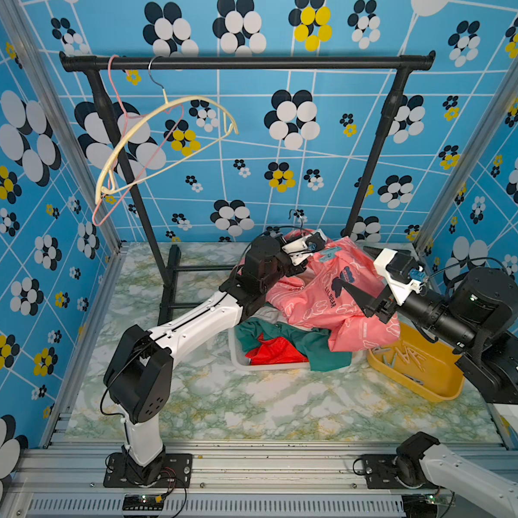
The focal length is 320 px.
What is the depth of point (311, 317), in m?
0.71
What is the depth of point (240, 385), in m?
0.89
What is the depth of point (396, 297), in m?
0.47
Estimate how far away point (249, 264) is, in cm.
61.3
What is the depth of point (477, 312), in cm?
40.3
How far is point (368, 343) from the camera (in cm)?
67.1
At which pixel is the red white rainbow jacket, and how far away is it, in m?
(276, 351), 0.843 m
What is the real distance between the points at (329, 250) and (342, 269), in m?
0.05
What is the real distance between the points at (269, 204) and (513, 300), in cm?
84.9
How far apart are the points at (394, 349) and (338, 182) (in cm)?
55.9
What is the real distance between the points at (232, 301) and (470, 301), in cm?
37.0
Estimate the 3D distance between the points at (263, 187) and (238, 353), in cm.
55.5
